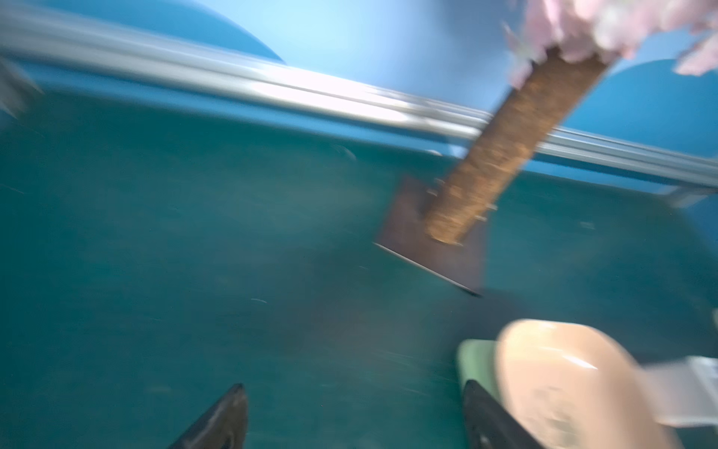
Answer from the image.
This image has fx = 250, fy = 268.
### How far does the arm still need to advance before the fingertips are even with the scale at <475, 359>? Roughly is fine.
Close to 11 centimeters.

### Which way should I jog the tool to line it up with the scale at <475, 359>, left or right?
Right.

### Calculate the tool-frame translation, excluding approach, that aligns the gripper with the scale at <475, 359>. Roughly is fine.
It's 12 centimeters to the right and 12 centimeters down.

